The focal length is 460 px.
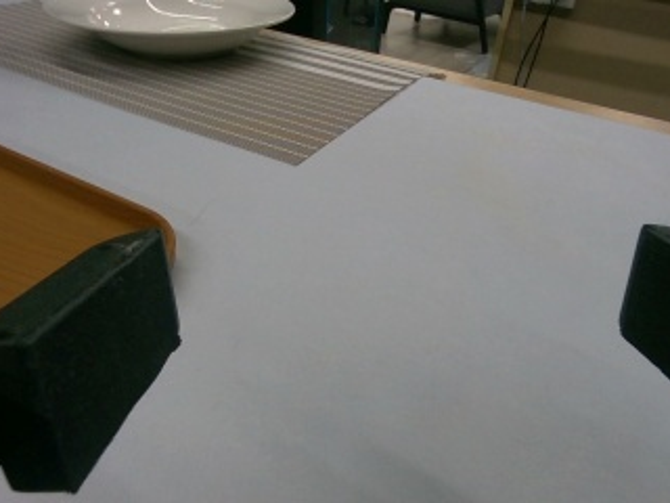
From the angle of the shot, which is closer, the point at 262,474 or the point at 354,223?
the point at 262,474

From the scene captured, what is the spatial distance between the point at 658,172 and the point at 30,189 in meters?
0.350

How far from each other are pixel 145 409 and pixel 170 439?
14 mm

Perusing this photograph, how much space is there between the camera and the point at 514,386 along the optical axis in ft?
0.490

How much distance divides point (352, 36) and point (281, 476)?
2.272 meters

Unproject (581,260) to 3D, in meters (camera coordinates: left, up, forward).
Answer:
(-0.113, -0.004, 0.201)

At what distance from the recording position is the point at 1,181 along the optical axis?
0.233m

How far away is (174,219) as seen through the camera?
0.219 meters

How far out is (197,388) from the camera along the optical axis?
148mm

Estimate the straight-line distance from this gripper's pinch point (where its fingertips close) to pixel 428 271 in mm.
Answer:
86

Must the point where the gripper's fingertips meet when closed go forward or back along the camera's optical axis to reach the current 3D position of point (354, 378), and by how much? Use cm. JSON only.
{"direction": "forward", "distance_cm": 4.0}

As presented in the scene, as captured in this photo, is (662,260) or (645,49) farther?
(645,49)

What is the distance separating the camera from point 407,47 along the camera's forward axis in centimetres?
275.2

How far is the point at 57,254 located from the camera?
0.624 ft

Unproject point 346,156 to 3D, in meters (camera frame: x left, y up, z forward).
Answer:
(-0.007, 0.057, 0.272)

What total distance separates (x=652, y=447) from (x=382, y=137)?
221 mm

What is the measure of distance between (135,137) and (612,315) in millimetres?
272

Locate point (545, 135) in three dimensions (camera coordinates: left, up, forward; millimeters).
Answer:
(-145, 80, 304)

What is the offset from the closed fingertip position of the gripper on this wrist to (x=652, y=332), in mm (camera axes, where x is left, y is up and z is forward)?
(-42, -6, -32)

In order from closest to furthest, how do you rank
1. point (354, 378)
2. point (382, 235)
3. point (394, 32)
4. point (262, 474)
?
point (262, 474), point (354, 378), point (382, 235), point (394, 32)

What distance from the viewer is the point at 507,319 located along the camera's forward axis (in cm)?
17.3

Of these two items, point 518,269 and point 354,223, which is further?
point 354,223

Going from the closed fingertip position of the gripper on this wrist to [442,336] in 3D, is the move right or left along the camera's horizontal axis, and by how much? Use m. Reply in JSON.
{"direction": "right", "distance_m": 0.024}

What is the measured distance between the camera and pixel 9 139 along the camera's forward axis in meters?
0.275

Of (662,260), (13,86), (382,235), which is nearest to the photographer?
(662,260)

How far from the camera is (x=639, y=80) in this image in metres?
1.195

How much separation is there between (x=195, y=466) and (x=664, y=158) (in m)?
0.321
